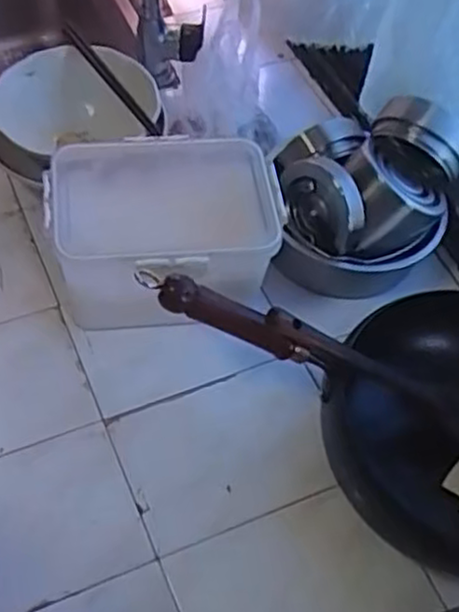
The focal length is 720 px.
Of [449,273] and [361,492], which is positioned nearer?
[361,492]

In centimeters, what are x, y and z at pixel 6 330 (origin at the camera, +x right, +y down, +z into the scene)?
(-24.0, 2.7, 75.4)

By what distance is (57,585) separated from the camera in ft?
2.029

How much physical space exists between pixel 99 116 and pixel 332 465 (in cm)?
48.2

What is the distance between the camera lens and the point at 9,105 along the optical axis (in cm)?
85.4

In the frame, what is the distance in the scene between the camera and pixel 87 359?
2.447 feet

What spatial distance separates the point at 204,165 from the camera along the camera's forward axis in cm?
73.4

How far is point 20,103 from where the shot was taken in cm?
86.0

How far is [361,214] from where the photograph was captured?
30.47 inches

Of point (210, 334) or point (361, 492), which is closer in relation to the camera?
point (361, 492)

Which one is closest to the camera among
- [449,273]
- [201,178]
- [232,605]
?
[232,605]

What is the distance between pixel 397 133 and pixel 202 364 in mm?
317

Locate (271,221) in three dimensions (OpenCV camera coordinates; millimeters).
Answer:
(38, -80, 695)

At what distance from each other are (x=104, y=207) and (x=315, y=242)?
0.769 feet

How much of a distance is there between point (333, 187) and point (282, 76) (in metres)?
0.360

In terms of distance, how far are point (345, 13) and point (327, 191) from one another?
0.872 ft

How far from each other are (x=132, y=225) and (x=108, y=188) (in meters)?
0.058

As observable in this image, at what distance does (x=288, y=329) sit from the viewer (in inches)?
24.22

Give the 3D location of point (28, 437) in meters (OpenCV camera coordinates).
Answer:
(-0.199, 0.130, 0.691)

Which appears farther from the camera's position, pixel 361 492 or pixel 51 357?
pixel 51 357

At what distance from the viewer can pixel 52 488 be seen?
668 millimetres

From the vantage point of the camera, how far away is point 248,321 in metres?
0.636

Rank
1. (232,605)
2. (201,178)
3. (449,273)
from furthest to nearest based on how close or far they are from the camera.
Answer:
(449,273) > (201,178) > (232,605)
